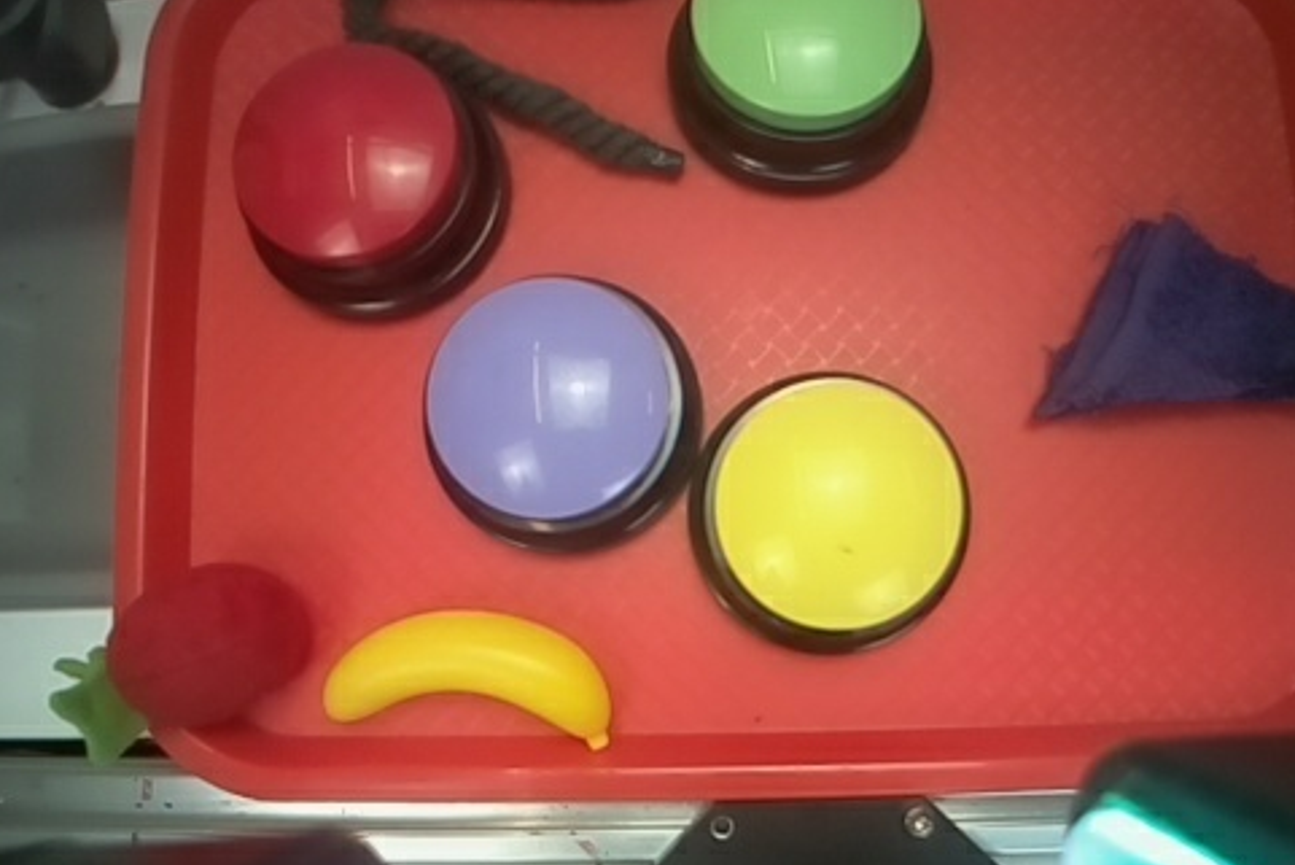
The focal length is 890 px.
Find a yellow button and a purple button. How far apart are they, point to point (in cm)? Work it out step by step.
Yellow button: pixel (838, 505), depth ≈ 25.0 cm
Purple button: pixel (555, 397), depth ≈ 25.2 cm
Offset across the image ≈ 8.6 cm
Depth offset = 25.2 - 25.0 = 0.2 cm
Total distance = sqrt(offset across the image^2 + depth offset^2) = sqrt(8.6^2 + 0.2^2) = 8.6 cm
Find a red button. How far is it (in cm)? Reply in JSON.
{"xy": [354, 146], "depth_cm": 25.2}
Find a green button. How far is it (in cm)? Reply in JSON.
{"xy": [800, 22], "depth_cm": 26.0}
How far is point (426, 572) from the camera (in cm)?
28.0
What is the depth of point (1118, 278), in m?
0.282
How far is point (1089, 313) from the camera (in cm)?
28.8
